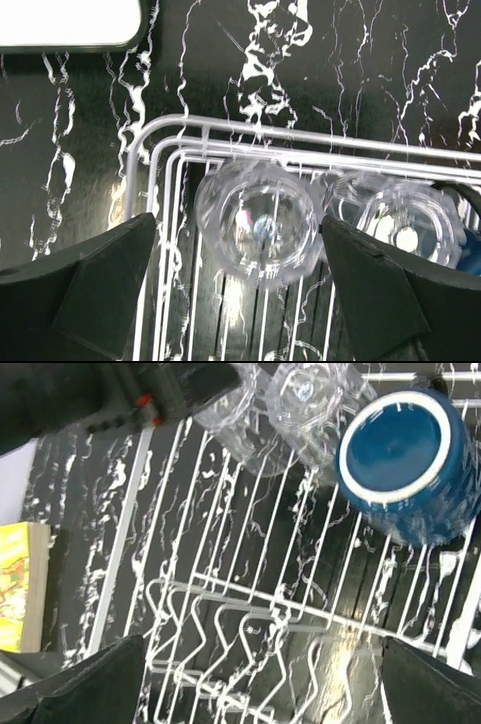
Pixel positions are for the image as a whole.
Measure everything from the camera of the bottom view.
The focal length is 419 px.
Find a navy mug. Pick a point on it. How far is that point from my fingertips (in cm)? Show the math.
Where the fingertips would meet: at (259, 646), depth ≈ 14.9 cm
Navy mug: at (412, 449), depth ≈ 25.4 cm
Forward = object depth - fingertip depth = 25.4 - 14.9 = 10.5 cm
Right of the fingertips ≈ 9.2 cm
Down from the fingertips ≈ -10.6 cm
Total distance = sqrt(forward^2 + right^2 + down^2) = sqrt(10.5^2 + 9.2^2 + (-10.6)^2) = 17.5 cm
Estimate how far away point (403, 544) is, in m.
0.359
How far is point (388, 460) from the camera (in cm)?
26.2
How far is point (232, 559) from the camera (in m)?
0.455
